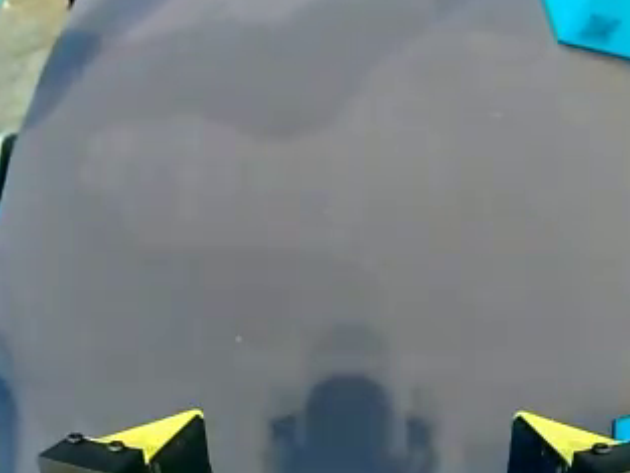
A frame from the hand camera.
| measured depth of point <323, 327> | 332 mm. |
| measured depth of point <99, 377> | 336 mm. |
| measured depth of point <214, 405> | 322 mm. |
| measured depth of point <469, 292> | 328 mm. |
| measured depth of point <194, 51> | 426 mm. |
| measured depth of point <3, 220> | 393 mm. |
